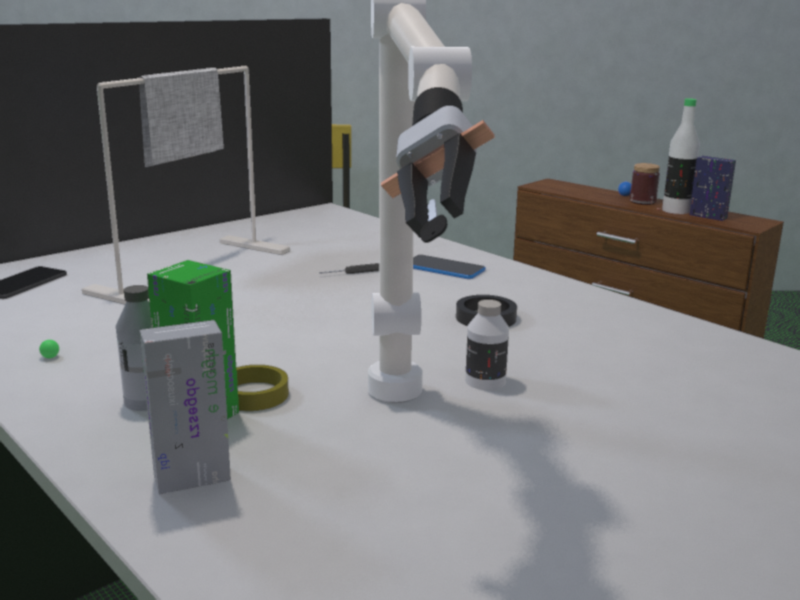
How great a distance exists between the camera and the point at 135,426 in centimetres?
106.8

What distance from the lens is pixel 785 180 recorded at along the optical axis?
3894 millimetres

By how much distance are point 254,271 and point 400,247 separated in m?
0.626

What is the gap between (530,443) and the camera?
1.041 metres

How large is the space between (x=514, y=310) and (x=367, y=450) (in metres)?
0.467

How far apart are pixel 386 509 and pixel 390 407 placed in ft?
0.761

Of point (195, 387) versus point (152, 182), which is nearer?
point (195, 387)

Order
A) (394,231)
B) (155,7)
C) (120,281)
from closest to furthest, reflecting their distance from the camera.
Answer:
(394,231) < (120,281) < (155,7)

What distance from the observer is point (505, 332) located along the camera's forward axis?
115.9 cm

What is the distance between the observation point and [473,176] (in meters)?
3.831

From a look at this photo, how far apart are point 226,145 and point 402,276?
97.3cm

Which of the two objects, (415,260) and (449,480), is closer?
(449,480)

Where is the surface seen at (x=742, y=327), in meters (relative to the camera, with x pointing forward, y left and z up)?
(2.256, -0.897, -0.072)

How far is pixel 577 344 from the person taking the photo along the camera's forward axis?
52.38 inches

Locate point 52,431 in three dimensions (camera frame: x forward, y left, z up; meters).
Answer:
(1.053, 0.425, -0.161)

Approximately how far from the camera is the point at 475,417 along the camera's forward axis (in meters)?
1.102

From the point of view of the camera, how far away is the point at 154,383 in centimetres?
88.3
